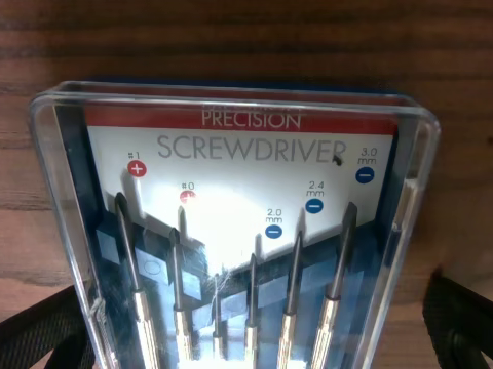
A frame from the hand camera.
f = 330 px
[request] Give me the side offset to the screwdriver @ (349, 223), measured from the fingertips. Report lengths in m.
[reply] That's 0.021 metres to the right.
